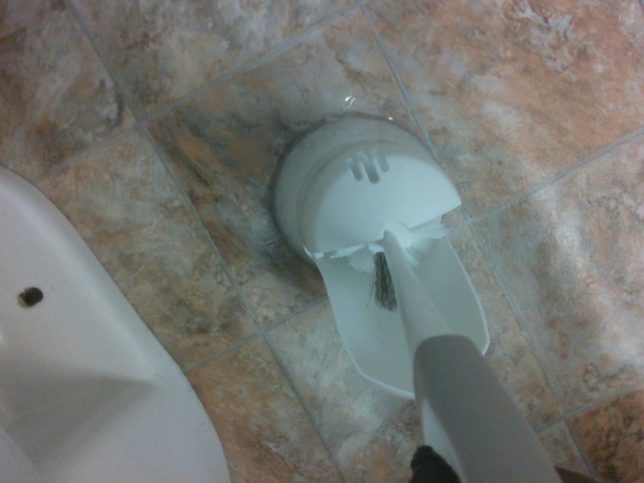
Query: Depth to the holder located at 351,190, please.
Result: About 326 millimeters.
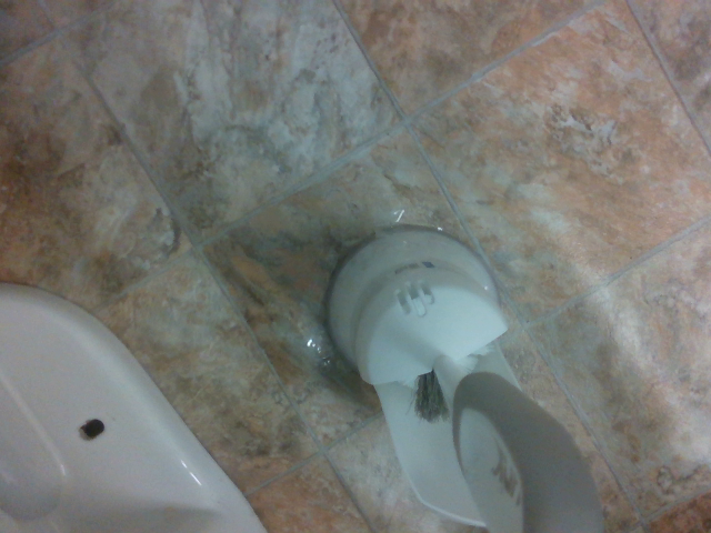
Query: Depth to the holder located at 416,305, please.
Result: About 386 millimeters.
